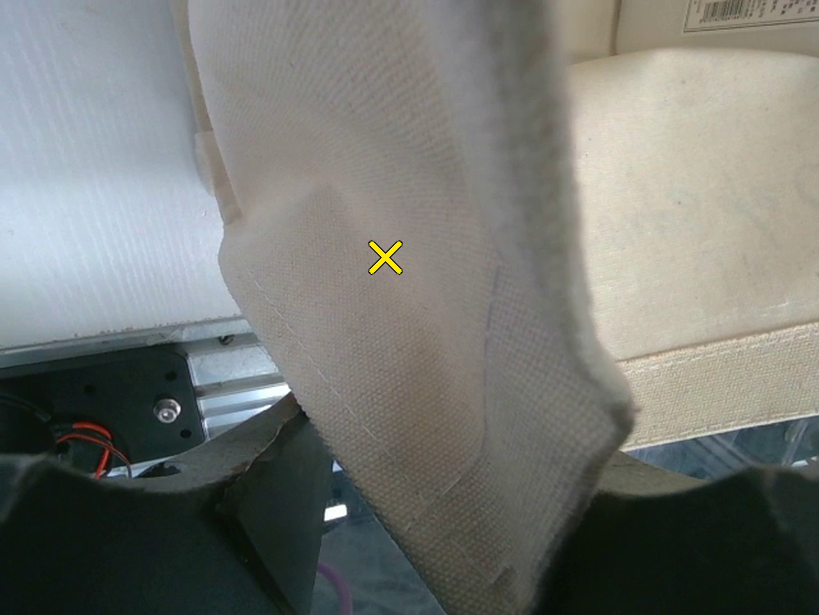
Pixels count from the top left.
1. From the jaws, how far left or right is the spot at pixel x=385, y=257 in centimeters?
Left: 0.6 centimeters.
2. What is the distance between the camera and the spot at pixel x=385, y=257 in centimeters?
11.2 centimeters.
